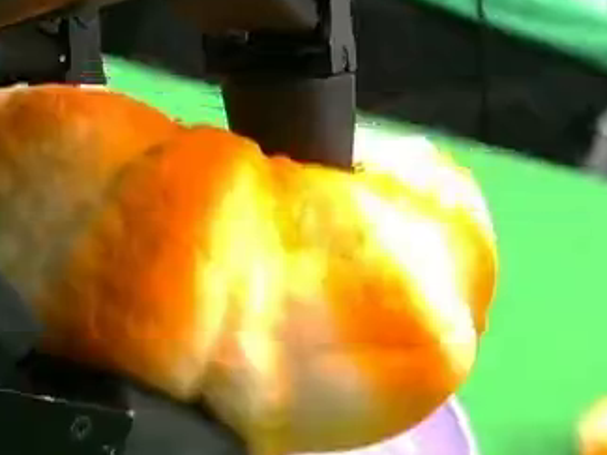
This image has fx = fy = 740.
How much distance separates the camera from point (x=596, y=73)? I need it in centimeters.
Approx. 105.2 centimeters
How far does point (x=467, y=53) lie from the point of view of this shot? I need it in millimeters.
Approx. 1022 millimeters
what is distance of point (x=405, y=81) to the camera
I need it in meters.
Approx. 1.035 meters
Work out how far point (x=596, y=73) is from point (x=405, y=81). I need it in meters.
Approx. 0.269 meters
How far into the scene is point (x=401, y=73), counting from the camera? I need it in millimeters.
Approx. 1029 millimeters
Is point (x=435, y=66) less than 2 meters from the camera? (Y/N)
Y
